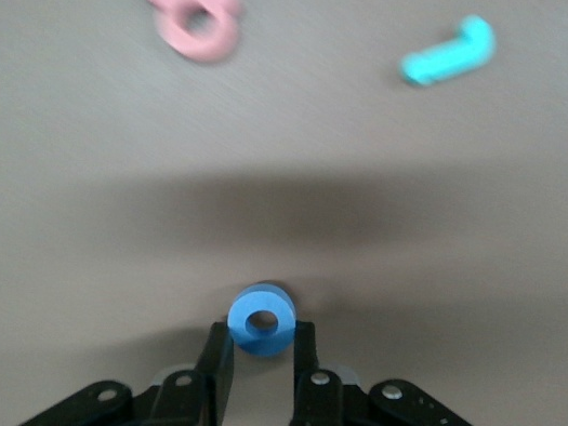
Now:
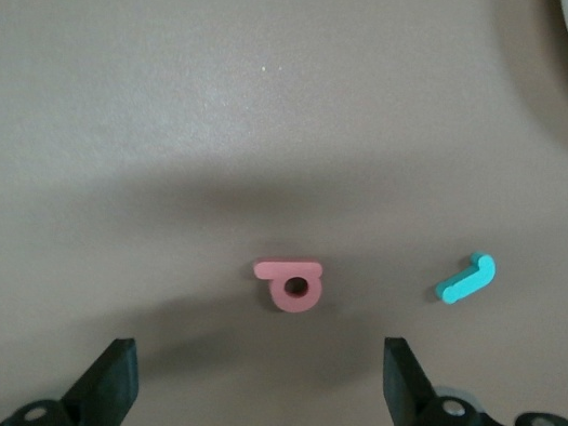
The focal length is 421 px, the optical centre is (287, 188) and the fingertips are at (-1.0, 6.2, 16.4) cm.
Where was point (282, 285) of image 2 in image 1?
[172, 10]
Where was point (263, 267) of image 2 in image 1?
out of view
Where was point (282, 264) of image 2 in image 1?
out of view
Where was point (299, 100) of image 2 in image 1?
out of view
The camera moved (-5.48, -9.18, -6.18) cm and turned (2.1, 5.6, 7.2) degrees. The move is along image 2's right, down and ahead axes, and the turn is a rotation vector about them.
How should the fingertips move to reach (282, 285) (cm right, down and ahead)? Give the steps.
Match in image 1: (172, 10)
Lens distortion: small
Corrected for the turn = (172, 10) rotated by (-2.1, -5.6, -7.2) degrees = (107, 41)
Shift in y = 41 - 285 = -244 px
Pixels from centre = 41 - 188 = -147 px
Depth = (focal length × move down - pixels from centre × move ahead) / shift = (421 × (-9.18) - (-147) × (-6.18)) / (-244) = (-3864.78 - 908.46) / (-244) = -4773.24 / (-244) = 19.6 cm
Right of the camera = (x - centre x) × depth / focal length = (282 - 287) × 19.6 / 421 = -0.2 cm
Down from the camera = (y - centre y) × depth / focal length = (285 - 188) × 19.6 / 421 = 4.5 cm
Offset = (right, down, depth) - fingertips = (-0.2, 4.5, 19.6) - (-1.0, 6.2, 16.4) = (0.8, -1.7, 3.2) cm
Would closing now pinch that exact spot? no
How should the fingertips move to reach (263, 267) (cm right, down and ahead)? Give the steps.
Match in image 1: out of view, so can't triangulate
Depth ≈ 19.8 cm
Right of the camera = (x - centre x) × depth / focal length = (263 - 287) × 19.8 / 421 = -1.1 cm
Down from the camera = (y - centre y) × depth / focal length = (267 - 188) × 19.8 / 421 = 3.7 cm
Offset = (right, down, depth) - fingertips = (-1.1, 3.7, 19.8) - (-1.0, 6.2, 16.4) = (-0.1, -2.5, 3.4) cm
Would closing now pinch that exact spot? no
